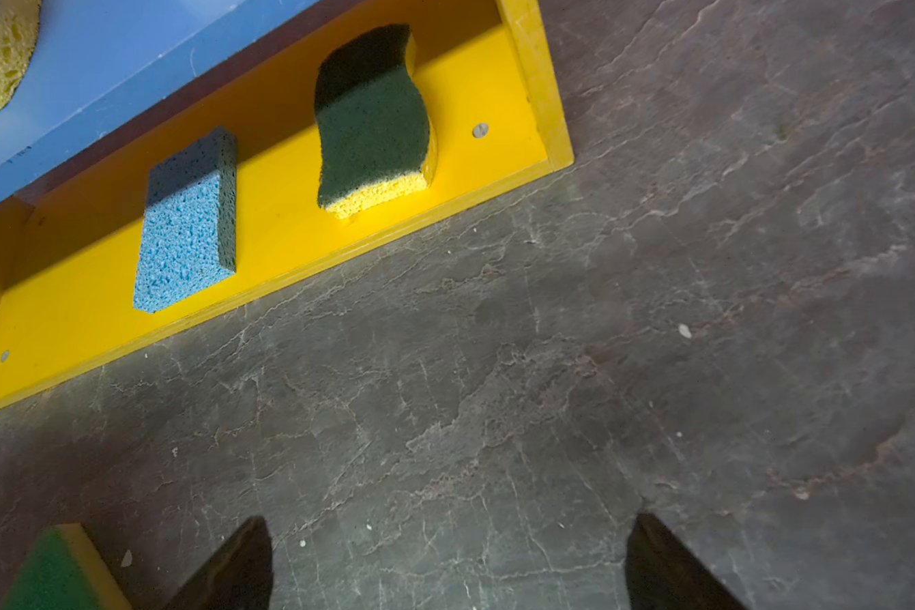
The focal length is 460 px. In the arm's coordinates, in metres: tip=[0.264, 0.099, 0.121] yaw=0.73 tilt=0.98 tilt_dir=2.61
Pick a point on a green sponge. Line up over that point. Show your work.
Green sponge: pixel (374, 125)
Going straight down, the gripper lands at: (557, 537)
Gap right in the picture ≈ -0.073 m
Gap up in the picture ≈ 0.193 m
Picture right, in the arm's axes = (cos(yaw), sin(yaw)) = (cos(0.73), sin(0.73)) = (0.745, 0.667)
Picture up, in the arm's axes = (-sin(yaw), cos(yaw)) = (-0.667, 0.745)
Move = gap right × picture right + gap up × picture up = -0.073 × (0.745, 0.667) + 0.193 × (-0.667, 0.745) = (-0.183, 0.095) m
New position = tip + move = (0.264, 0.099) + (-0.183, 0.095) = (0.081, 0.194) m
Length of the move = √((-0.183)² + 0.095²) = 0.206 m
Lined up before moving (within 0.02 m)? 0.206 ≥ 0.02, so no
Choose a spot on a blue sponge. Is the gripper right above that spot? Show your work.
Blue sponge: pixel (187, 236)
Going straight down, the gripper lands at: (557, 537)
Gap right in the picture ≈ -0.225 m
Gap up in the picture ≈ 0.167 m
Picture right, in the arm's axes = (cos(yaw), sin(yaw)) = (cos(0.73), sin(0.73)) = (0.745, 0.667)
Picture up, in the arm's axes = (-sin(yaw), cos(yaw)) = (-0.667, 0.745)
Move = gap right × picture right + gap up × picture up = -0.225 × (0.745, 0.667) + 0.167 × (-0.667, 0.745) = (-0.279, -0.026) m
New position = tip + move = (0.264, 0.099) + (-0.279, -0.026) = (-0.015, 0.073) m
Length of the move = √((-0.279)² + (-0.026)²) = 0.280 m
Lined up (within 0.02 m)? 0.280 ≥ 0.02, so no
